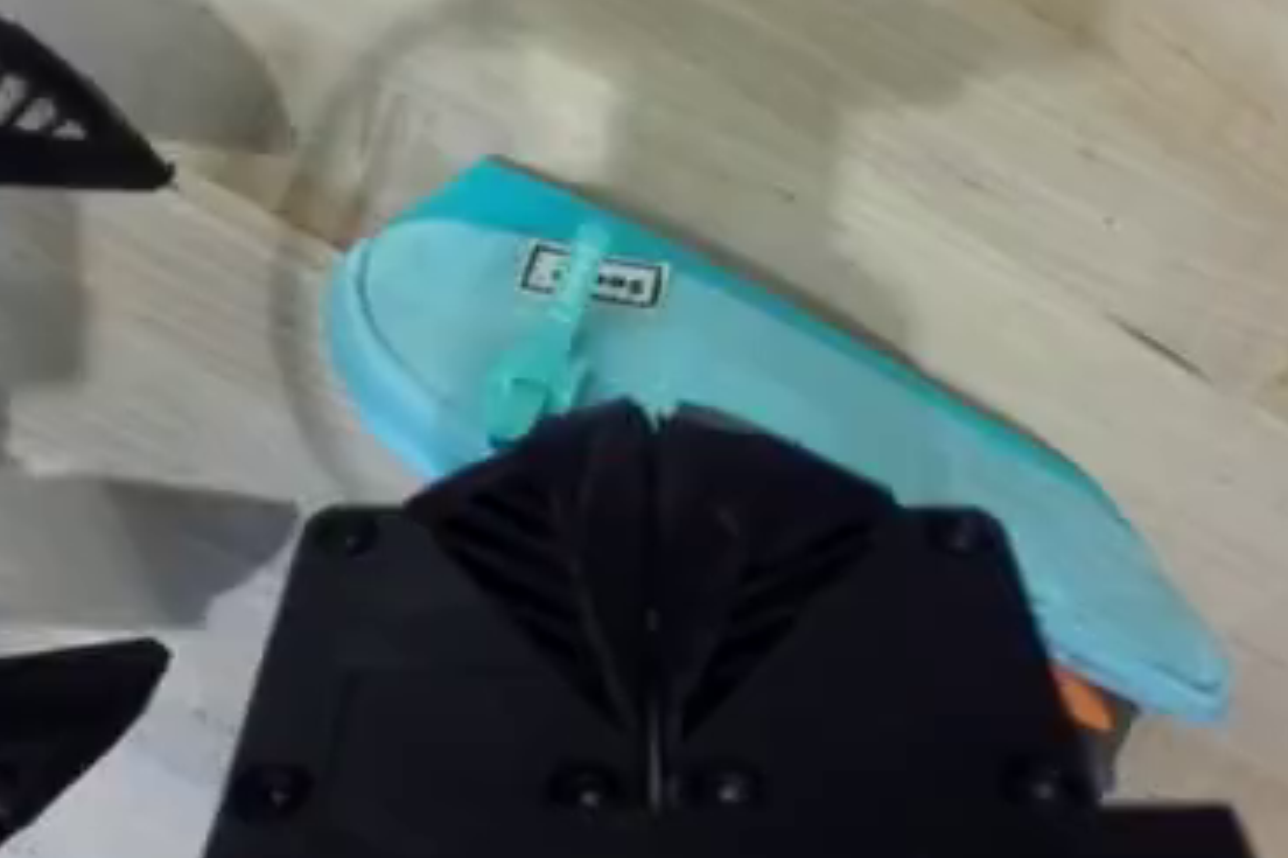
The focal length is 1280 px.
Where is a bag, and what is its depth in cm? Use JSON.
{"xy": [470, 309], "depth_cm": 28.5}
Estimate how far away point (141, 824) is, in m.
0.374
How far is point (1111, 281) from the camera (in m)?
0.352
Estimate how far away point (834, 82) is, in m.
0.340
